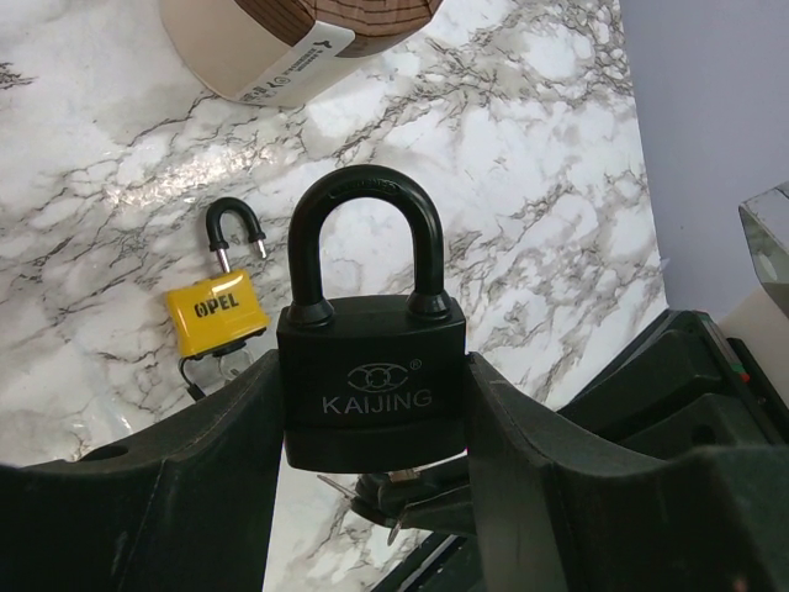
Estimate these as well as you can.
Operator: How long is the padlock at (371, 364) in actual size?
A: 84 mm
B: 159 mm
Robot: A
Operator: is the padlock at (371, 364) thinner than 25 mm across
A: Yes
B: No
Robot: B
Operator: Need depth of the padlock at (371, 364) from the camera.
A: 188 mm
B: 396 mm
C: 273 mm
D: 130 mm
Robot: D
